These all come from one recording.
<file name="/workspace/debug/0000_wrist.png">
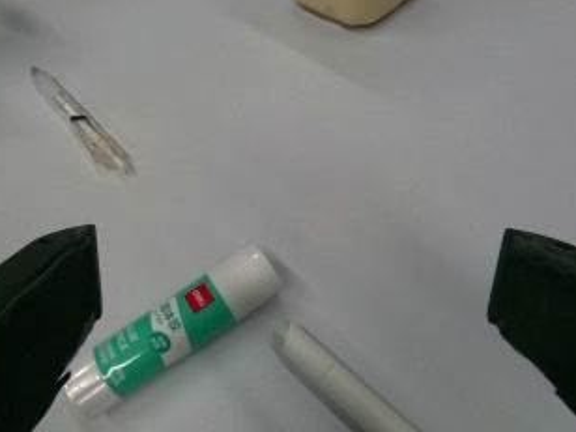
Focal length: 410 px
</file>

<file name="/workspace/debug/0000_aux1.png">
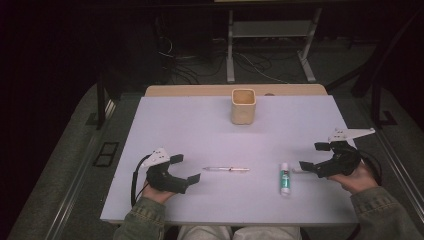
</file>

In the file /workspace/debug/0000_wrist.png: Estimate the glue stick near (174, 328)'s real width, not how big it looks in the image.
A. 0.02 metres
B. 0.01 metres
A
